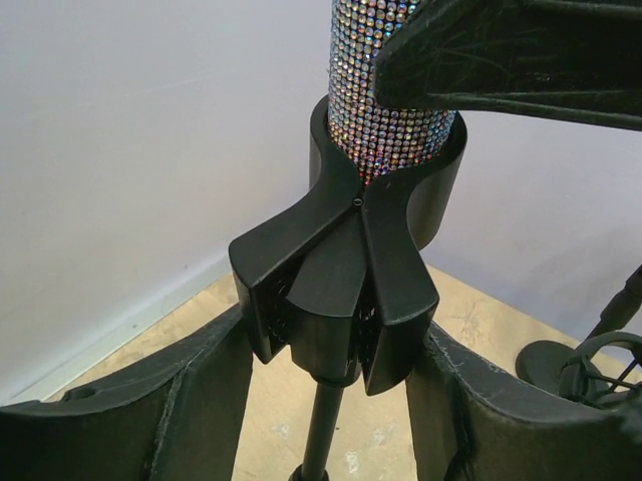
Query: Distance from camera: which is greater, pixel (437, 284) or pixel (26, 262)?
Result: Pixel (437, 284)
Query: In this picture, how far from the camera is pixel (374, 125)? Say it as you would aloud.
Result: Eleven centimetres
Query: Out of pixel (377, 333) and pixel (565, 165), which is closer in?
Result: Pixel (377, 333)
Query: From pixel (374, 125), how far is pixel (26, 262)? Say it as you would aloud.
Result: Thirty-four centimetres
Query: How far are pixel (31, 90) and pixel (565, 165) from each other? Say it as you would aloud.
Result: Fifty-two centimetres
